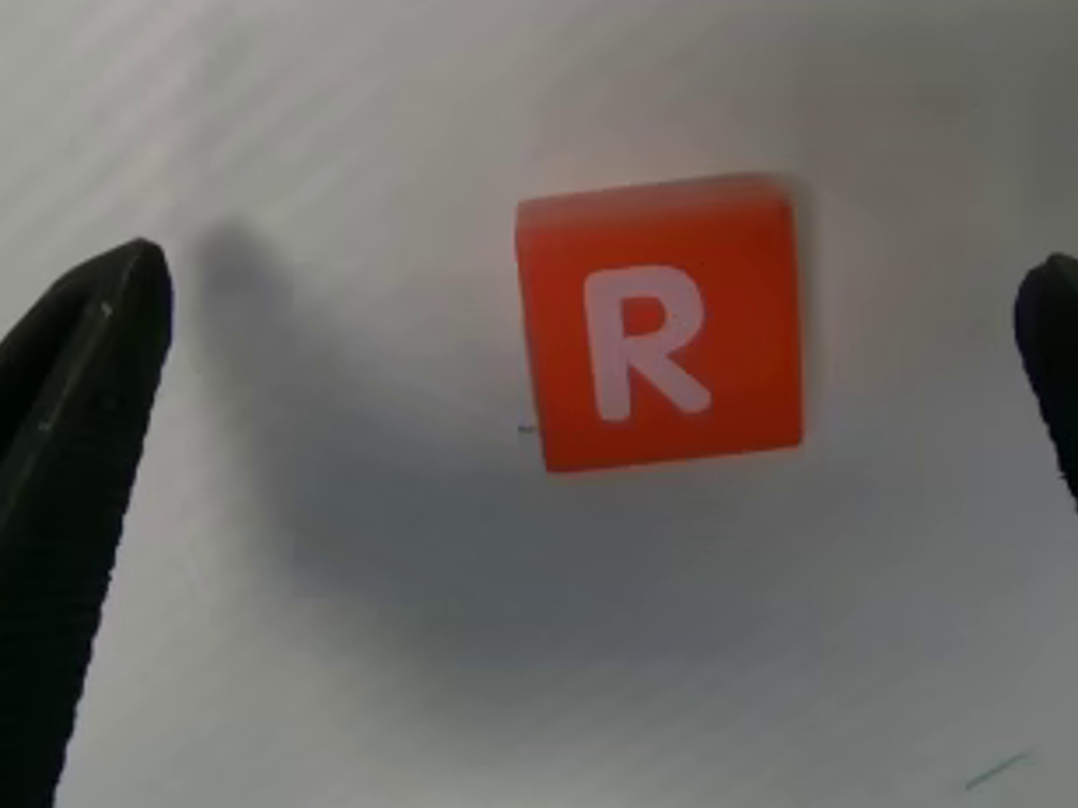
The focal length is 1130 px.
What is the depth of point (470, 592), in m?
0.152
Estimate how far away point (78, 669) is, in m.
0.098
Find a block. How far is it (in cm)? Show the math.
Position in the image: (663, 260)
Edge pixels: (526, 337), (801, 307)
Apparent span = sqrt((801 - 526)^2 + (337 - 307)^2) = 277 px
Real span ≈ 3.0 cm
Depth = focal length * real span / apparent span = 1130 * 3.0 / 277 = 12.2 cm
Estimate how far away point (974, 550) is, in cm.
14.8
